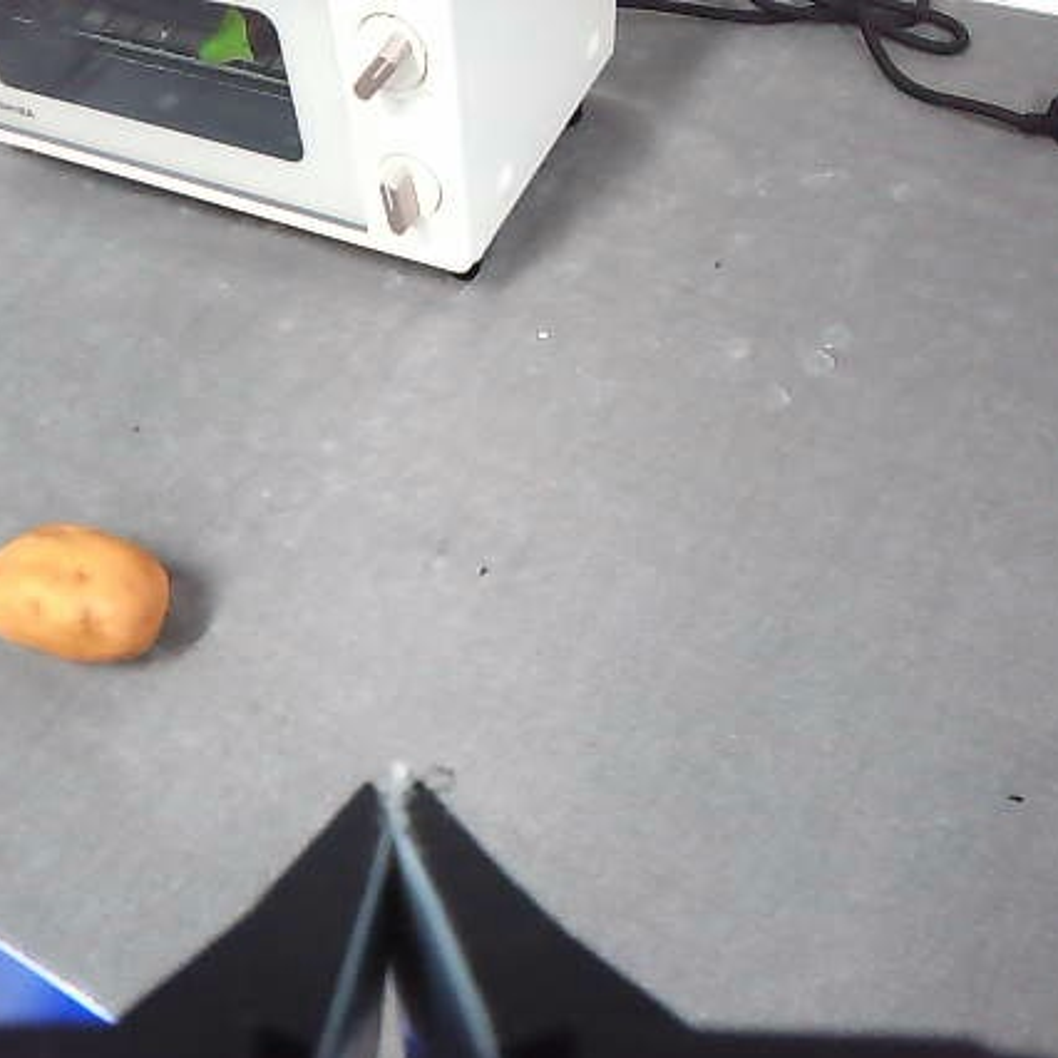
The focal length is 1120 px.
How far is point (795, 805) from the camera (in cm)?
47.3
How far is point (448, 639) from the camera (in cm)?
53.1
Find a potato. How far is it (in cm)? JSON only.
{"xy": [75, 594], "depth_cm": 50.3}
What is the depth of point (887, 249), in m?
0.62
